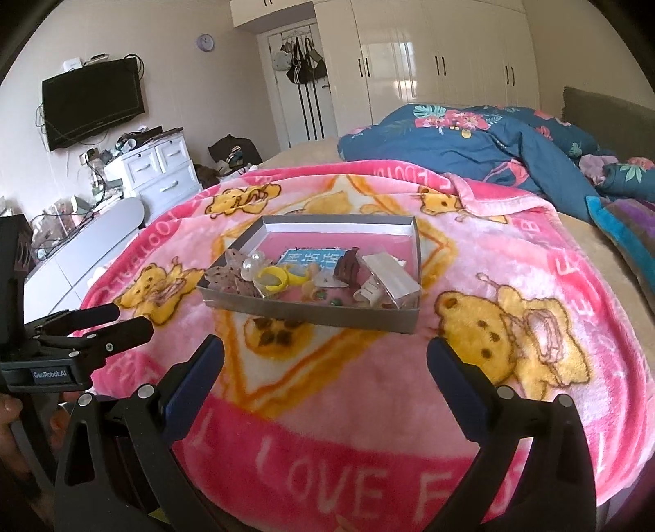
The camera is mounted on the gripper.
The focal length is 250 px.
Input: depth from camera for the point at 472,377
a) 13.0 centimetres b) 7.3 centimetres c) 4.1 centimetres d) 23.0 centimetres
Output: b
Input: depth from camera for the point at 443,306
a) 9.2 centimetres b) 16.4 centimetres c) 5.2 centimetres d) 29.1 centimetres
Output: d
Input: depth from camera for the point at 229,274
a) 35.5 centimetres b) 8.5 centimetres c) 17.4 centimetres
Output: a
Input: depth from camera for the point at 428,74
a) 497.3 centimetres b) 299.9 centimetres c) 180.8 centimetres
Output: c
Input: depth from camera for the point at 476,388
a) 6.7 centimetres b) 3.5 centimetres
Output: a
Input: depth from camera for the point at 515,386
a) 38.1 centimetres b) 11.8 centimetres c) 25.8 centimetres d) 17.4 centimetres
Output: d
